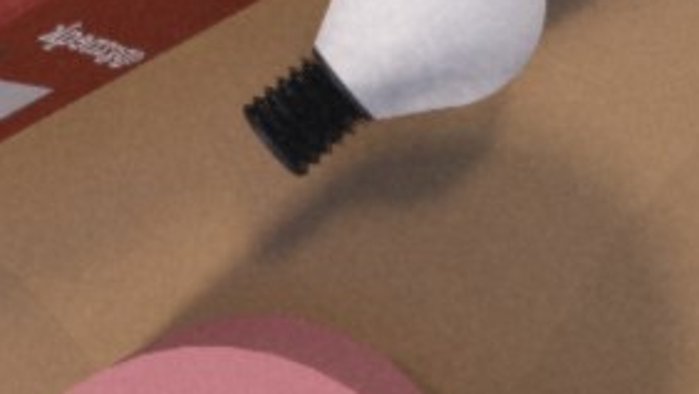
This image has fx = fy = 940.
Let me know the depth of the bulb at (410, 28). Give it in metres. 0.102 m.
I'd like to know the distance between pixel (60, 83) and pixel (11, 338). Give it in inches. 1.6 in.
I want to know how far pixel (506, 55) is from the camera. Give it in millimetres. 106 mm.
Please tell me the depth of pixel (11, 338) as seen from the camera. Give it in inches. 5.3 in.
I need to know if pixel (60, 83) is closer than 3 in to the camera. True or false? False.
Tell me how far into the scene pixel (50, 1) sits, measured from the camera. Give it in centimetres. 9.3 cm.
